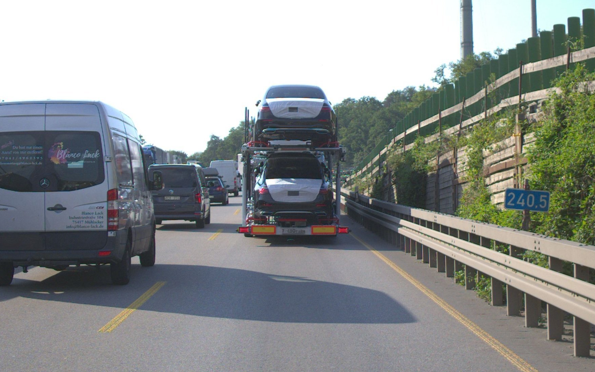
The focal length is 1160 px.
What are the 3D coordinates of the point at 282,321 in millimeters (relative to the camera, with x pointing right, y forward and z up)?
(-155, 12345, -1435)

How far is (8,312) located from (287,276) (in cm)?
562

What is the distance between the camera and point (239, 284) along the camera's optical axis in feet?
55.3

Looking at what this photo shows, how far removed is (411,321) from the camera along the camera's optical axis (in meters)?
12.6

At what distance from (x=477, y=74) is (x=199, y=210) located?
1130cm

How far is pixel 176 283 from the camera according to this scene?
55.2 feet

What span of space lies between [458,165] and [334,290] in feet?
34.1

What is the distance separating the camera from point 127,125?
1687 centimetres

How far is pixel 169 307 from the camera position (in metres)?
13.7

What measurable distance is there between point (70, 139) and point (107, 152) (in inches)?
20.1

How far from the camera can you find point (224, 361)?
9.62 m

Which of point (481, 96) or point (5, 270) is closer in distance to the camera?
point (5, 270)

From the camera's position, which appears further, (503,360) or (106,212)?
(106,212)

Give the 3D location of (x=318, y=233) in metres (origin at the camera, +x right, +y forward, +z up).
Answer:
(0.48, 26.12, -1.07)

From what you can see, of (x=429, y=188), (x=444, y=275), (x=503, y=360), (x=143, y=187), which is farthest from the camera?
(x=429, y=188)

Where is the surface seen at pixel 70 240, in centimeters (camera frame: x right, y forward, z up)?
(-295, 1508, -71)

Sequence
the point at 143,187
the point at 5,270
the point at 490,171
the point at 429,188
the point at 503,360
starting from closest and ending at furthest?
the point at 503,360
the point at 5,270
the point at 143,187
the point at 490,171
the point at 429,188

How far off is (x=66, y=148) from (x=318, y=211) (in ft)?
38.0

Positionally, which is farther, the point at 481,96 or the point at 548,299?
the point at 481,96

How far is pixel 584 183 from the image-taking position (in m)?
14.3

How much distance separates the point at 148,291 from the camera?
15786mm

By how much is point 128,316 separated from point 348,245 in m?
13.6

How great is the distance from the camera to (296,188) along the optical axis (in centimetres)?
2596
